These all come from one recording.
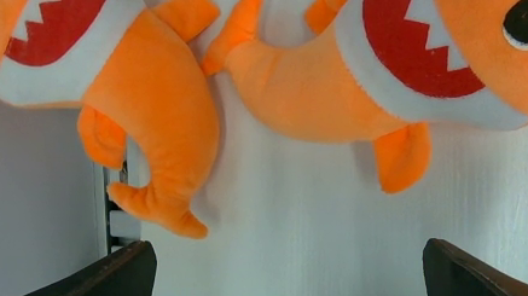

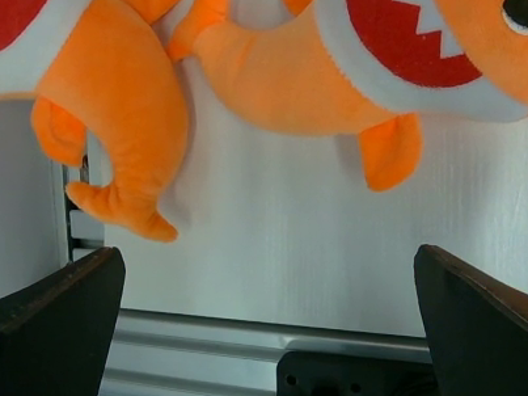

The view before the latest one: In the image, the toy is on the left.
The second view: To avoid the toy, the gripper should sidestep right.
